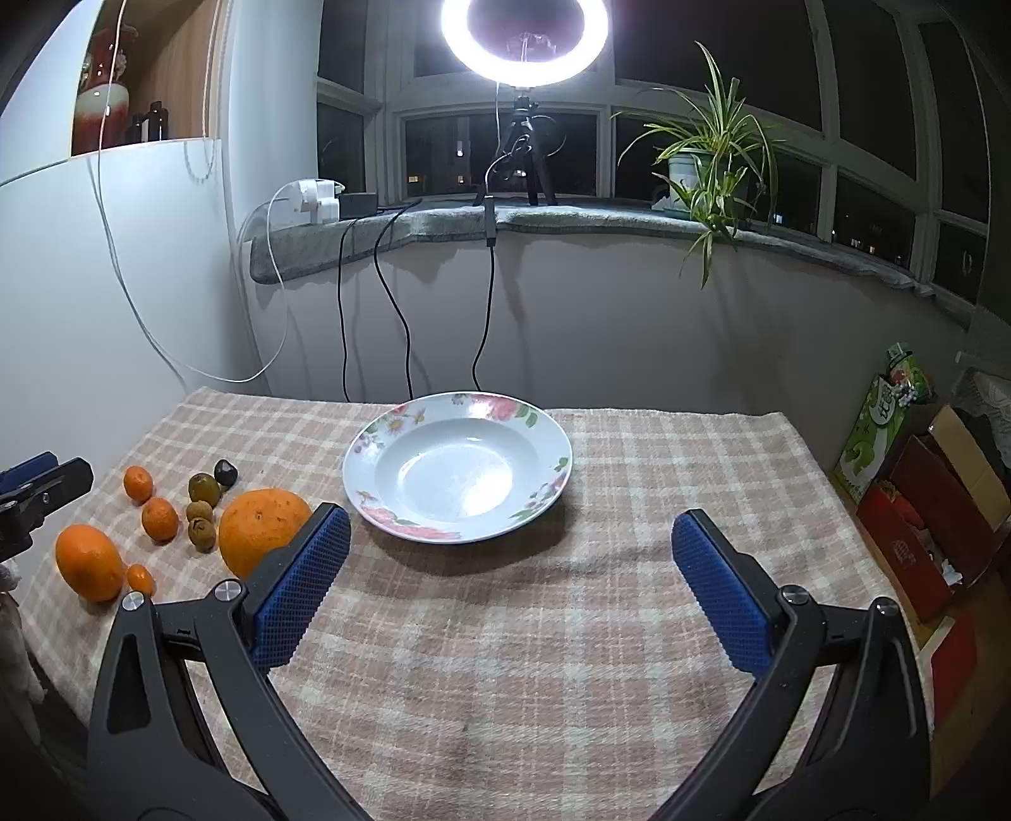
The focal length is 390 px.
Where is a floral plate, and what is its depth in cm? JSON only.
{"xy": [380, 443], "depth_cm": 32.0}
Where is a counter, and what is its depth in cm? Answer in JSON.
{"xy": [632, 474], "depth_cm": 31.8}
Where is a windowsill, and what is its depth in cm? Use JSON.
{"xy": [632, 218], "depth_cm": 45.5}
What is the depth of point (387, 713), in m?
0.147
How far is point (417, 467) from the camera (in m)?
0.317
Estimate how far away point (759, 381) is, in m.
0.550
